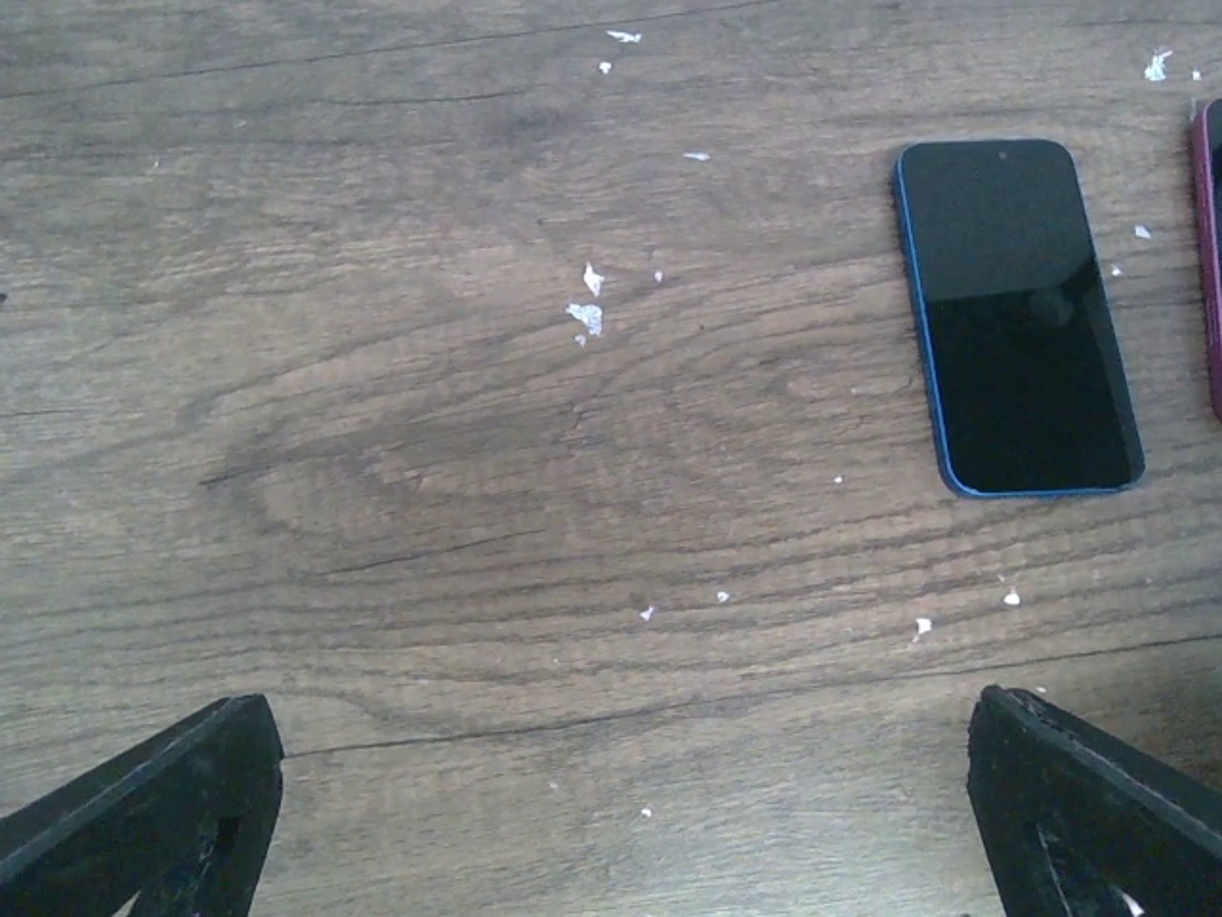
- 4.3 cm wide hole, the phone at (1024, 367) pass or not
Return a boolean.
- False
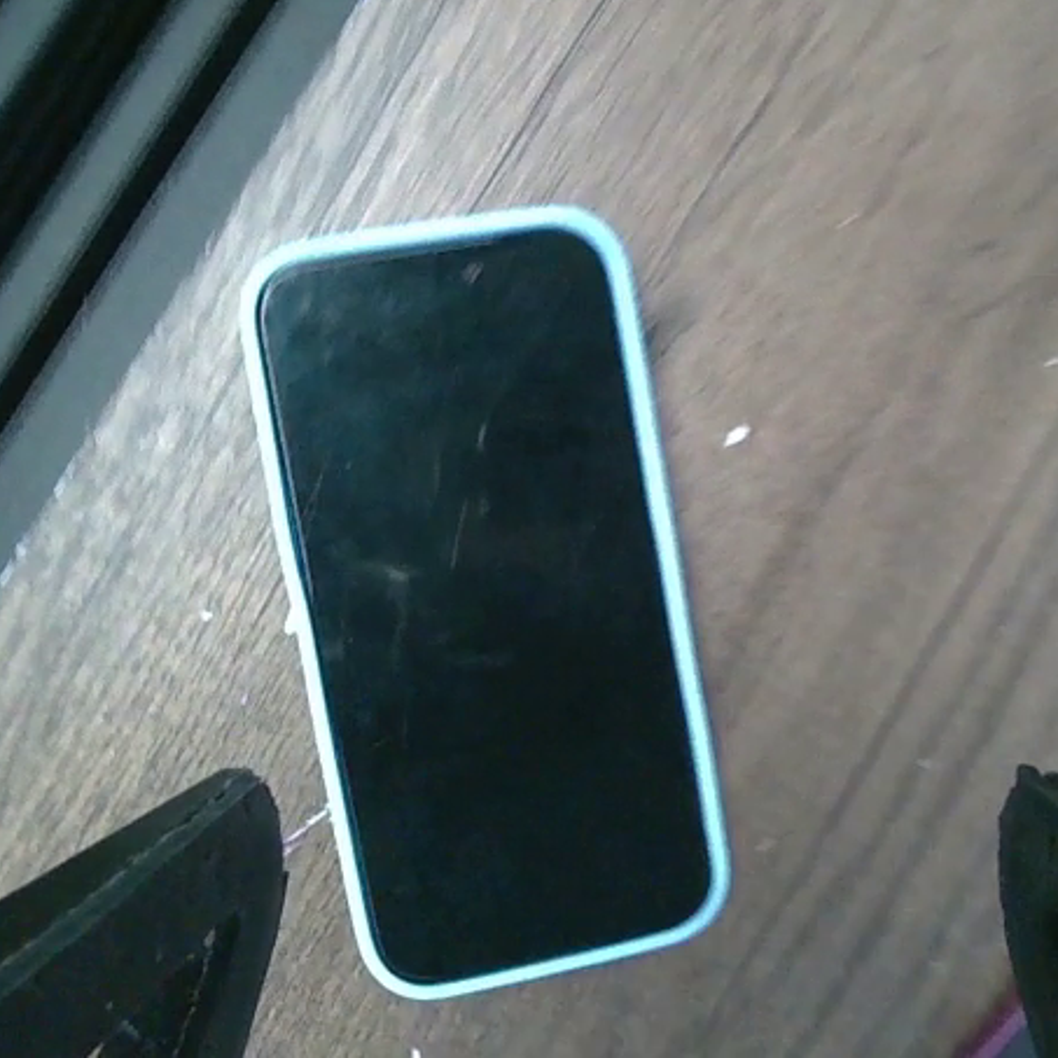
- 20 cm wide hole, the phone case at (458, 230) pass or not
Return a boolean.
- True
